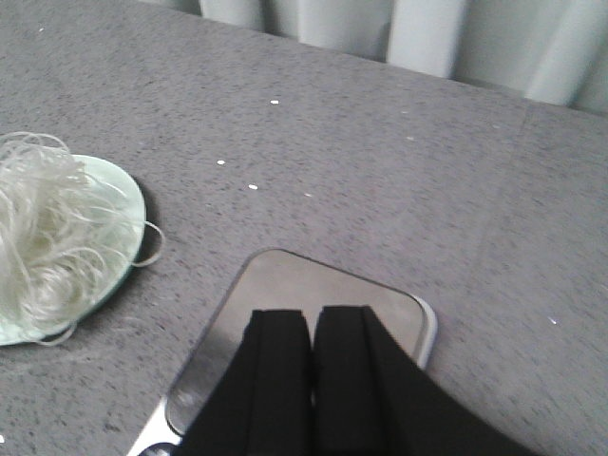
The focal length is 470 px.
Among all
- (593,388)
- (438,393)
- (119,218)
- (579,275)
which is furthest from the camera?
(119,218)

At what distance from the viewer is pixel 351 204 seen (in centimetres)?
41.3

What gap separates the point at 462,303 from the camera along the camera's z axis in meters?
0.360

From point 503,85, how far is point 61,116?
0.465m

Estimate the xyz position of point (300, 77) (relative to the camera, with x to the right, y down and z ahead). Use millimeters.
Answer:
(0, -153, 514)

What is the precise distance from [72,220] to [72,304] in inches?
2.50

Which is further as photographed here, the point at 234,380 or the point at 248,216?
the point at 248,216

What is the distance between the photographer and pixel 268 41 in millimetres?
545

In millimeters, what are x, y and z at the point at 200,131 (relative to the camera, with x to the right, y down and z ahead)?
(-100, -85, 467)

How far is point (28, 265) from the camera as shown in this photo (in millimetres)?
331

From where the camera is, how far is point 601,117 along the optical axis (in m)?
0.465

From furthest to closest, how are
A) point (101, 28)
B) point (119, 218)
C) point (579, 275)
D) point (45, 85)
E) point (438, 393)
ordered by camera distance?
point (101, 28) > point (45, 85) > point (119, 218) > point (579, 275) > point (438, 393)

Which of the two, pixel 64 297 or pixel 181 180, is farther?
pixel 181 180

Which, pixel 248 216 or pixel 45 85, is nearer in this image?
pixel 248 216

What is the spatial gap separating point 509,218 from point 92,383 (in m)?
0.353

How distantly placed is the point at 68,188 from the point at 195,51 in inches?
9.53

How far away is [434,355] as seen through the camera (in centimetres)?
33.8

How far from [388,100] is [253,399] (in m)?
0.449

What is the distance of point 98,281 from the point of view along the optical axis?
35.6 cm

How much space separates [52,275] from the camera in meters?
0.337

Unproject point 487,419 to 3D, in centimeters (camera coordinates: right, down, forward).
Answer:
(12.4, 13.4, 31.3)

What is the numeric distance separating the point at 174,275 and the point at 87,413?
0.373 feet

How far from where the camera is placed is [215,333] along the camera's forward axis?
0.315 m
